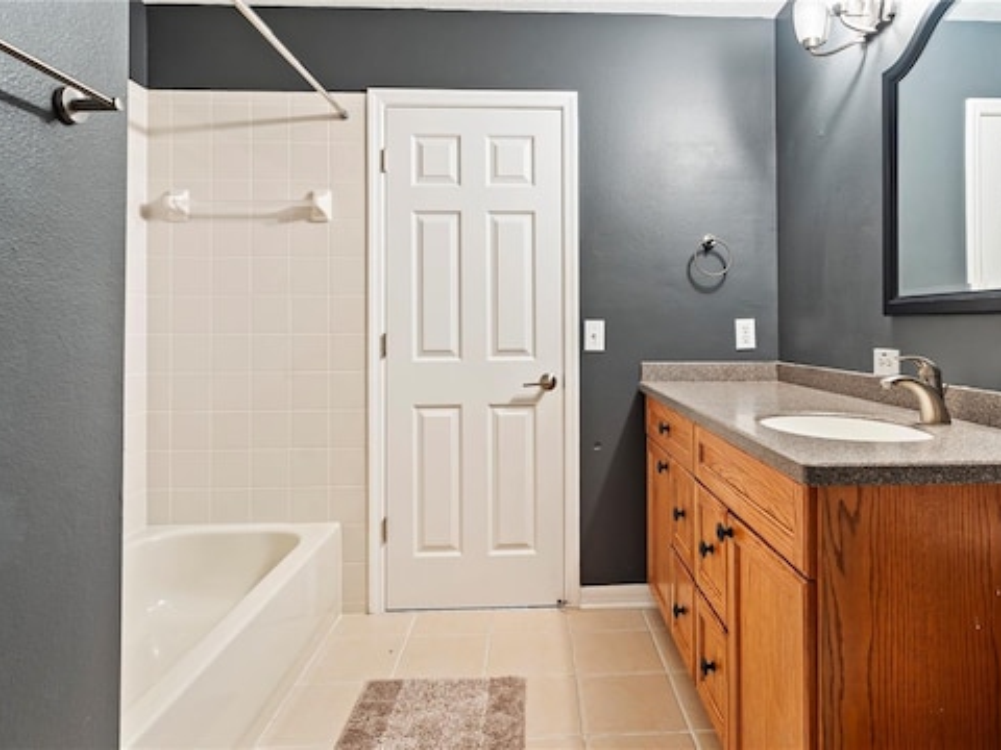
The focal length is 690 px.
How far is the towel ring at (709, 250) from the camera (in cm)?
275.8
